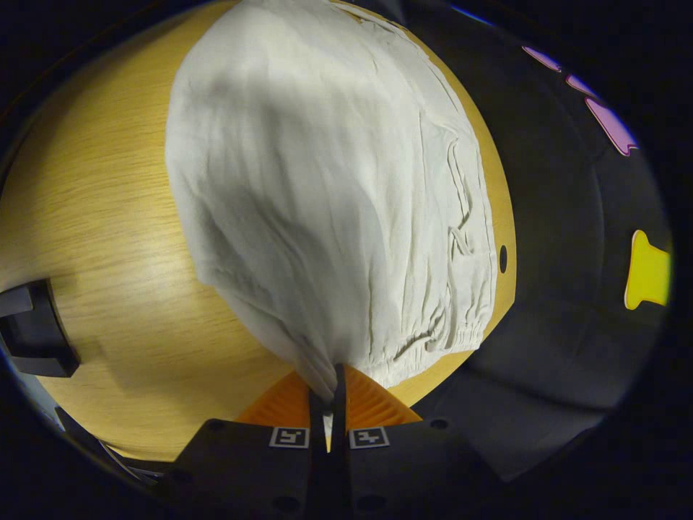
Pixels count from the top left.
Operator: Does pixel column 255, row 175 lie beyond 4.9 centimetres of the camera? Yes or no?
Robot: yes
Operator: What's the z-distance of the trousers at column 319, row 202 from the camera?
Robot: The trousers at column 319, row 202 sits about 13.0 centimetres away.
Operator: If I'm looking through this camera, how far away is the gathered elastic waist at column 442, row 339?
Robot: It's about 19.7 centimetres away.
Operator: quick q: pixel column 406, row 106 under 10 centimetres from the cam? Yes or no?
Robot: no
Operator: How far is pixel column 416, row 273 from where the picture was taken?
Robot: 18.1 centimetres.
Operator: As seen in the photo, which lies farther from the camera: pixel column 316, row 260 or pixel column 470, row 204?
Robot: That would be pixel column 470, row 204.
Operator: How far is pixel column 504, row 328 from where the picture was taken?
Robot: Roughly 46.3 centimetres from the viewpoint.
